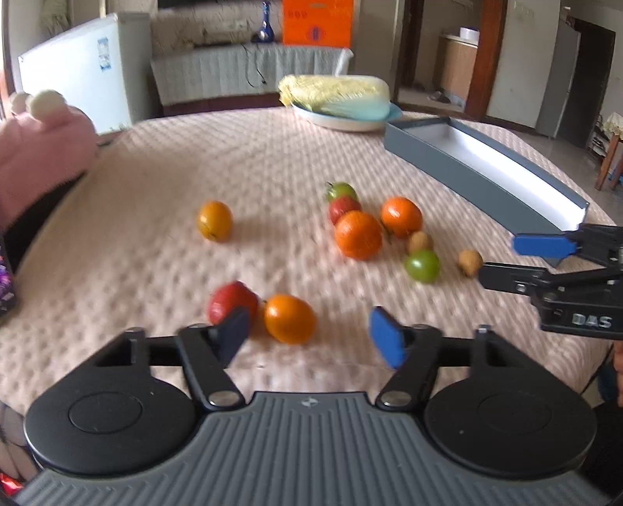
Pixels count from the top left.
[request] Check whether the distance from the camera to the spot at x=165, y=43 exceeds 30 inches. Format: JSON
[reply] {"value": true}
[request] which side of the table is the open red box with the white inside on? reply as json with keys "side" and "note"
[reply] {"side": "right", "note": "the open box with the white inside is dark grey, not red"}
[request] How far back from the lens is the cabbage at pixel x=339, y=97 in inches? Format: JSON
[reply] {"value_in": 17.7}
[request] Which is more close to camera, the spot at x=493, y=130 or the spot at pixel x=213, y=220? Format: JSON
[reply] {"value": "spot at pixel x=213, y=220"}
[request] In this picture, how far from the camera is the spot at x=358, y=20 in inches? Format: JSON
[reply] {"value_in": 63.0}
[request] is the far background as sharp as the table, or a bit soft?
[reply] a bit soft
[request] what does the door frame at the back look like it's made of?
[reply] brown wood
